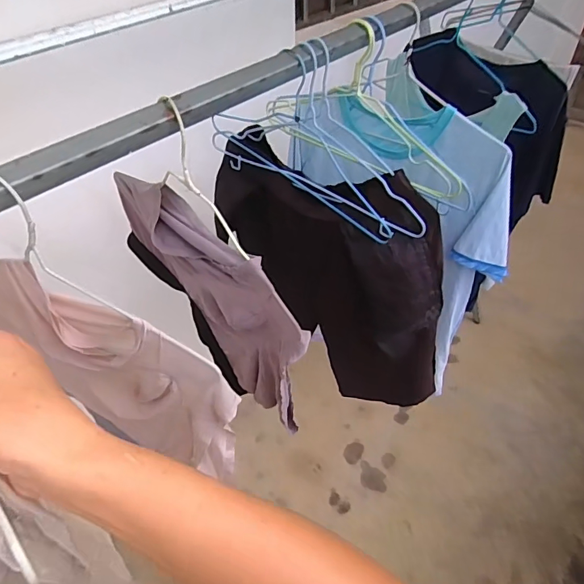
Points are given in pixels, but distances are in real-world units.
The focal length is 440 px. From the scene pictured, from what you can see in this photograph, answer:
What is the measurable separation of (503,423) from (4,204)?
152.1 cm

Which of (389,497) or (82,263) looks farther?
(389,497)

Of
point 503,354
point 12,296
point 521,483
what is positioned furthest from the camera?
point 503,354

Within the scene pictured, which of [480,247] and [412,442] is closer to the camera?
[480,247]

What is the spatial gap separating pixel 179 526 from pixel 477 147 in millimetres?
725

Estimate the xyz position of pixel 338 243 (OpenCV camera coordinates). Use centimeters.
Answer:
(7.4, -7.7, 70.6)

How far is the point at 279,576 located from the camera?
24.1 cm

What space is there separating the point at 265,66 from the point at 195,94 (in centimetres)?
10.3

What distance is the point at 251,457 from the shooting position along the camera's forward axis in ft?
4.779

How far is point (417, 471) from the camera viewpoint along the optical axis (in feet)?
4.521

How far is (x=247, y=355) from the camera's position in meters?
0.661

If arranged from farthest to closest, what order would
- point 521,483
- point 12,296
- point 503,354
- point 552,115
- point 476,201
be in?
point 503,354 > point 521,483 > point 552,115 > point 476,201 > point 12,296

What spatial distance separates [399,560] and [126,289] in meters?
1.045

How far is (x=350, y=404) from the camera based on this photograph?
62.44 inches

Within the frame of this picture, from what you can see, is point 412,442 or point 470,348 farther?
point 470,348

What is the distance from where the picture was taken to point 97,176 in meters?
0.927

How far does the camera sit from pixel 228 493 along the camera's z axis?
0.248 metres

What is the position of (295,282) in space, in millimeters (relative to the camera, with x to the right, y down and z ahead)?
(7, -19, 887)

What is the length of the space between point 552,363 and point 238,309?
1442 millimetres

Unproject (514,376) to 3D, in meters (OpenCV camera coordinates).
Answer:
(0.801, 0.306, 1.591)

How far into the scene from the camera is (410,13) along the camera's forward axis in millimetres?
663

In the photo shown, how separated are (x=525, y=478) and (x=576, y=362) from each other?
0.506 m

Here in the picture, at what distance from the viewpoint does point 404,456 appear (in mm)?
1407
